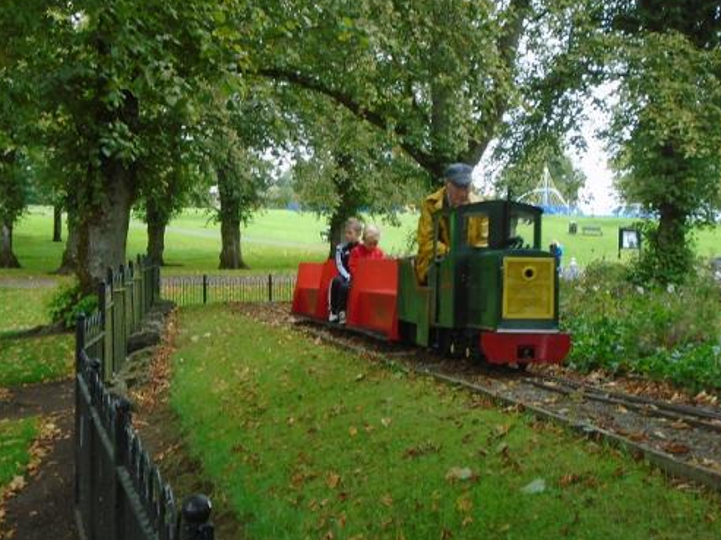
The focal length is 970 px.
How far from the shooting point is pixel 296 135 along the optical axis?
3076 cm

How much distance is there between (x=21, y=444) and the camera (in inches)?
457

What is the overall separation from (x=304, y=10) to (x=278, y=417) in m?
7.06

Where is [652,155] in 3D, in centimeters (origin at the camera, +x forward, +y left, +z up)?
(2686, -812, 316)

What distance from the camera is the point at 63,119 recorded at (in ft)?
71.3

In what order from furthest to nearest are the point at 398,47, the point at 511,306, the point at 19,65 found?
the point at 398,47
the point at 19,65
the point at 511,306

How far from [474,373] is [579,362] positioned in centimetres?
206

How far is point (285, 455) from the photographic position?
8.89 metres

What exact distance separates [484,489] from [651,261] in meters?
23.2

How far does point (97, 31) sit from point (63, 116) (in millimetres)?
8971

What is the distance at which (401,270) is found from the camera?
14418 millimetres

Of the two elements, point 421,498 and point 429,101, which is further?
point 429,101

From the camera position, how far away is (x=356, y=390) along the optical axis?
36.2ft

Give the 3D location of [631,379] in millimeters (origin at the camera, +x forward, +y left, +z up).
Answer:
(11902, -3338, -1354)

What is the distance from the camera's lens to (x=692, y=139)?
23.8 metres

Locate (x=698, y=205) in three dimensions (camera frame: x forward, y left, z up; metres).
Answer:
(29.00, -10.14, 1.93)

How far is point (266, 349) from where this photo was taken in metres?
15.5

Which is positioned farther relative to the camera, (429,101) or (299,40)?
(429,101)

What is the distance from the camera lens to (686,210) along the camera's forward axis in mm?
28709

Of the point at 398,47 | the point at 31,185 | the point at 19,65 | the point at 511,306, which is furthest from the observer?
the point at 31,185

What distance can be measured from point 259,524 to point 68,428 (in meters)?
6.05

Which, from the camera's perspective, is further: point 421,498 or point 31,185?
point 31,185

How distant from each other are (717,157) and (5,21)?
1988 centimetres
